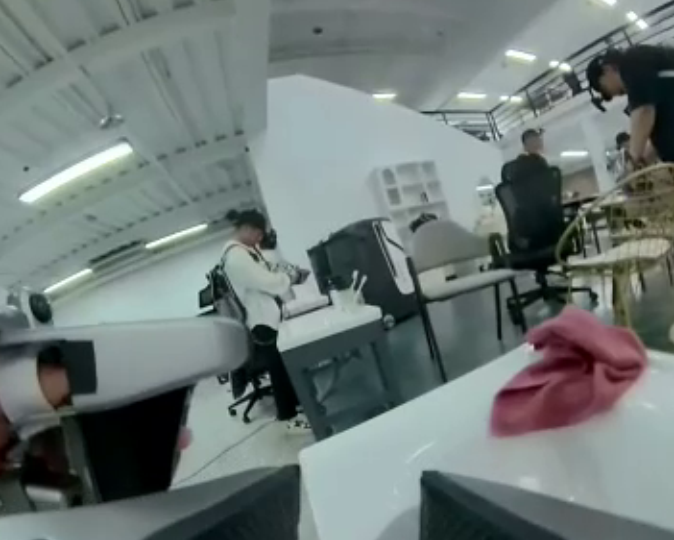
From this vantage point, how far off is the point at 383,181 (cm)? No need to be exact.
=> 381 cm.
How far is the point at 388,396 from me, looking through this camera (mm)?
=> 1028 mm.
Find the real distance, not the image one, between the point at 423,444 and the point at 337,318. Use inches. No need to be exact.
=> 36 in.
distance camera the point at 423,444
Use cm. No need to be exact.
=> 25 cm.
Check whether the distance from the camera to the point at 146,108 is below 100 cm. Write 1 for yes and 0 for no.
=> 0
